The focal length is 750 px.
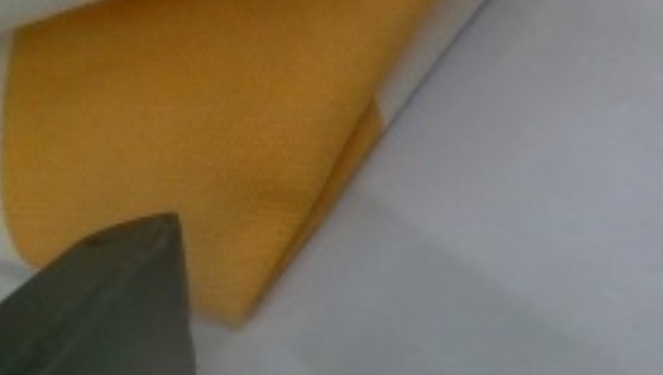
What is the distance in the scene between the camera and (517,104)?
0.128 metres

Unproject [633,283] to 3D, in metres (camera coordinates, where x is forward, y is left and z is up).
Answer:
(0.112, -0.048, -0.015)

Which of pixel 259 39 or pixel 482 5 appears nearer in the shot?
pixel 259 39

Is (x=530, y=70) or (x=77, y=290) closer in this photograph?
(x=77, y=290)

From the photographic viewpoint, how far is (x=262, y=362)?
122mm

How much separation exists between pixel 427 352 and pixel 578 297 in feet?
0.083

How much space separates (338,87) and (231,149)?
0.018 m

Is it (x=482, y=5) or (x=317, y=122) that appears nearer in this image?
(x=317, y=122)

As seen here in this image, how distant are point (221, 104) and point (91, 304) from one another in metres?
0.047

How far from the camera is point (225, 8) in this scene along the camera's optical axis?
11.5 cm

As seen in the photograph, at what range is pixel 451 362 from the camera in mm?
115

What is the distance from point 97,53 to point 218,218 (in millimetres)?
30

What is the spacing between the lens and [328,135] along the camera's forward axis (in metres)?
0.117

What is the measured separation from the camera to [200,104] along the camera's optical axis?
11.6 cm

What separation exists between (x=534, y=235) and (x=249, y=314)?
1.90 inches

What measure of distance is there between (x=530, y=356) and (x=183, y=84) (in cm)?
6.7

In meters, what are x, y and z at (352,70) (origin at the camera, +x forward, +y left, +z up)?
(0.115, -0.004, 0.018)

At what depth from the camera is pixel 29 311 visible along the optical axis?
0.247ft

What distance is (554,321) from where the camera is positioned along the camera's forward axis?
0.113 metres

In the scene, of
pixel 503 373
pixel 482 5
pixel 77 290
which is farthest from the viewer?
pixel 482 5

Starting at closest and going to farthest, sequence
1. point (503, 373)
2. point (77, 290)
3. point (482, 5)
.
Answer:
1. point (77, 290)
2. point (503, 373)
3. point (482, 5)

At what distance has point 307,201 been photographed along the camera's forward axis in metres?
0.120

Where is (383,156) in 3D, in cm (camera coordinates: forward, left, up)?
(13.1, -0.9, 0.5)
